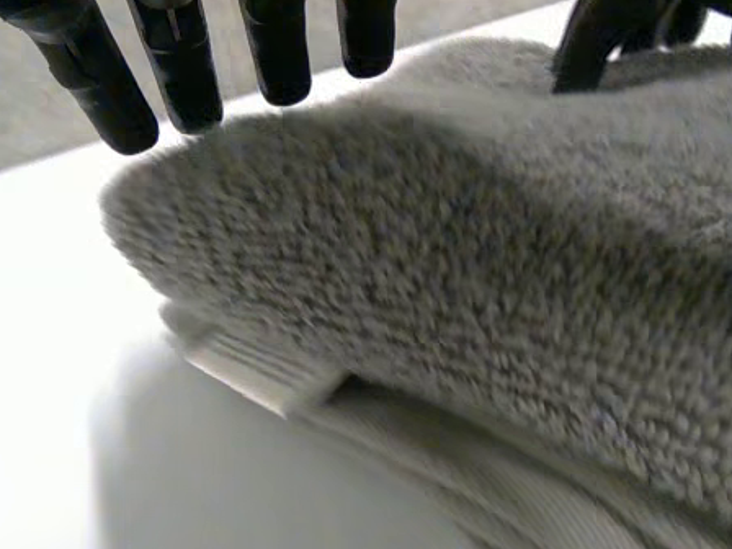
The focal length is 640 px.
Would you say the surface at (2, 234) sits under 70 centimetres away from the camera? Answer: Yes
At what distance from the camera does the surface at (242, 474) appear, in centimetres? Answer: 27 centimetres
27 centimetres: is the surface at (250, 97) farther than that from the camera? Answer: Yes
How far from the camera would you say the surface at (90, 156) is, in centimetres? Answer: 56 centimetres
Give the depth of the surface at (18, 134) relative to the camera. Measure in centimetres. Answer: 57 centimetres
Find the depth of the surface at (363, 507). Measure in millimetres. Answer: 254 millimetres
